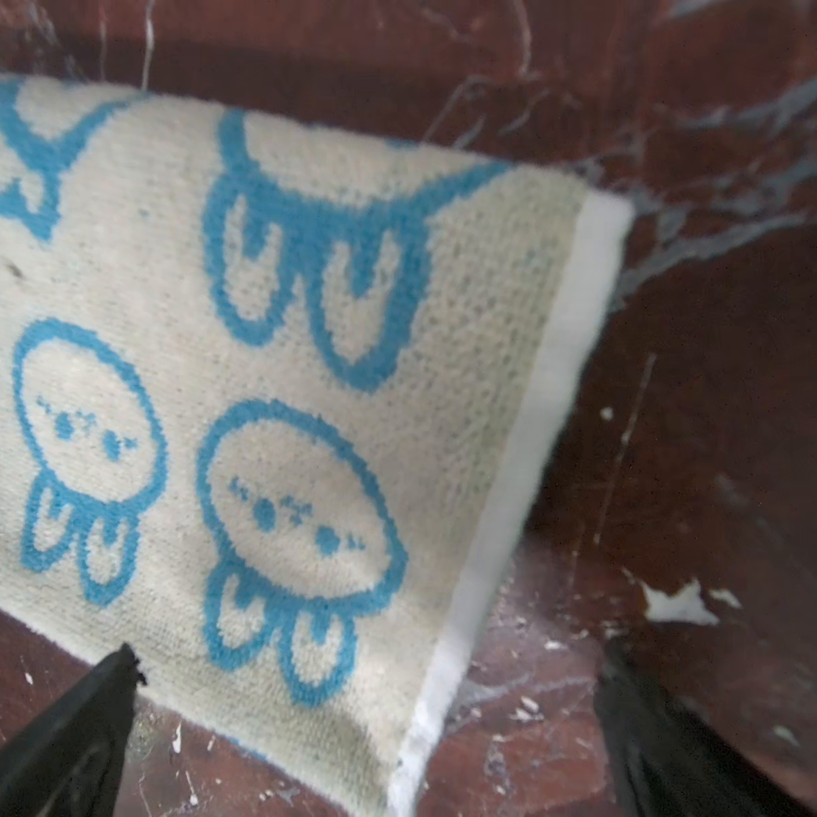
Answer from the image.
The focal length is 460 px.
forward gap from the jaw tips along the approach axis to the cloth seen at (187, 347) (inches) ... 1.1
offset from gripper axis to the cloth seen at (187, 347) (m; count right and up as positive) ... -0.033, 0.056
